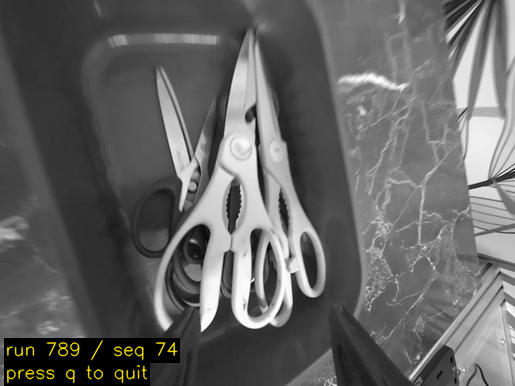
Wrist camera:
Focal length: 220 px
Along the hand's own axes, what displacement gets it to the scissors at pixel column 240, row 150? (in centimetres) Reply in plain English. I can touch the scissors at pixel column 240, row 150 with my fingertips by moving 1.7 cm to the left, 4.4 cm up and 8.3 cm forward.
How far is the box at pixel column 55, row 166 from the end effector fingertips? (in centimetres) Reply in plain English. Distance from the claw tips to the box at pixel column 55, row 166 is estimated at 11.2 cm.
